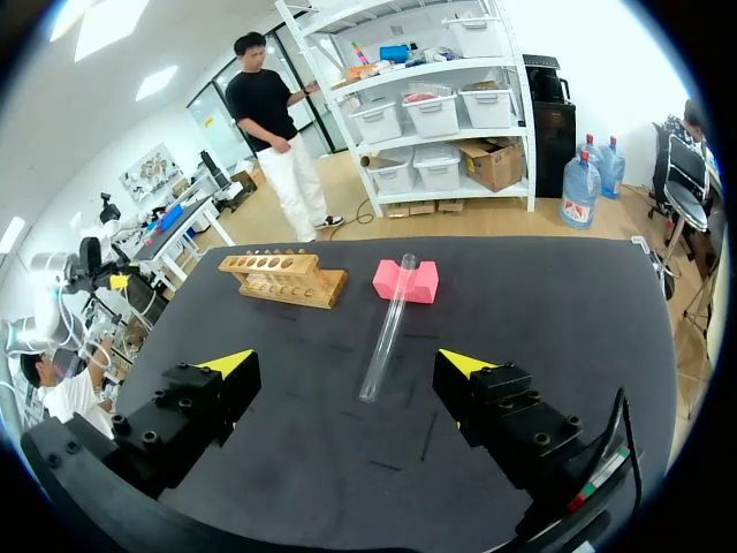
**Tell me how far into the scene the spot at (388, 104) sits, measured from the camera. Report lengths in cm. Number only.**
116.4

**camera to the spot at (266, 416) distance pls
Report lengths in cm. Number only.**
27.5

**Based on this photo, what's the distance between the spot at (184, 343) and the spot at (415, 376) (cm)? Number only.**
50.4

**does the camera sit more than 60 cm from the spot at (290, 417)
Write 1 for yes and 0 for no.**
0

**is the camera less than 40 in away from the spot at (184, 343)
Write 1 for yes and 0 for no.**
1

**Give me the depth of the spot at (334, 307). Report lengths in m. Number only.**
0.371

